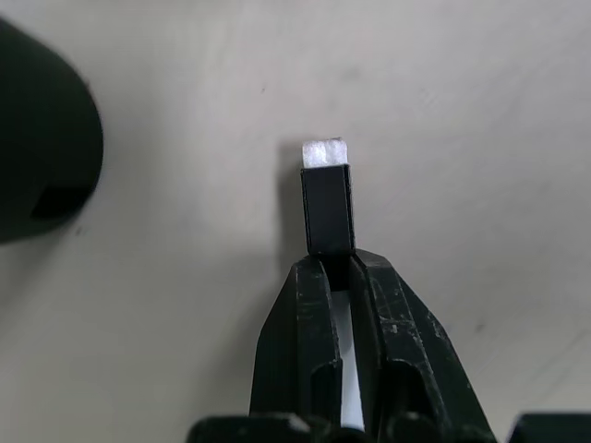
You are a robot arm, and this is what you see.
In this photo, of pixel 268,382 and pixel 463,113, the more distant one is pixel 463,113.
The straight-line distance between pixel 196,47 and pixel 188,232 is 55 mm.
The distance between the lens and pixel 238,184 is 110 mm.
Pixel 548,382 appears at a camera distance of 116 mm.
The depth of pixel 188,232 is 111 mm.
The estimated depth of pixel 305,26 from the camera is 104 mm.
